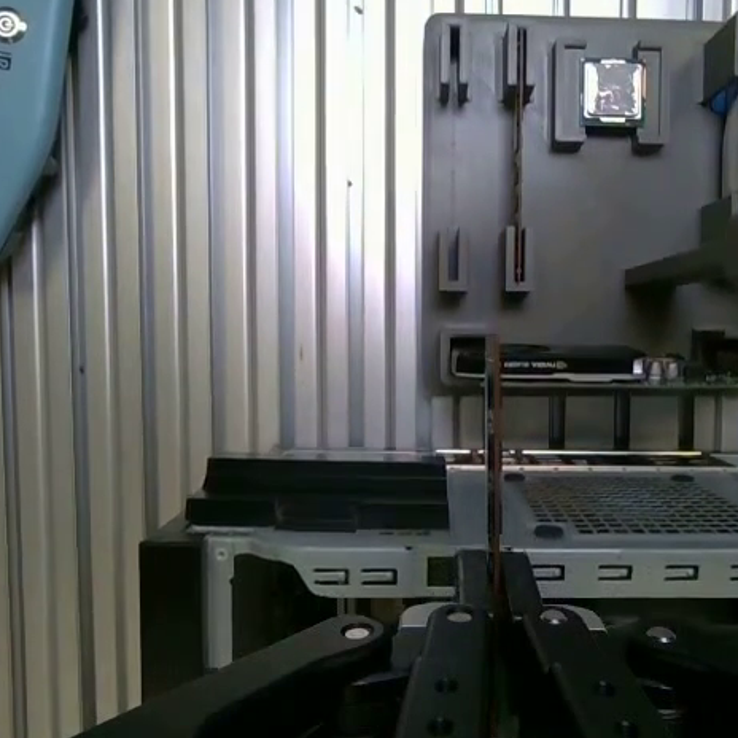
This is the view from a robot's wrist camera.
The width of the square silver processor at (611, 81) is 3.3 cm.
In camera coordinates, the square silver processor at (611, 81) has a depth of 34.0 cm.
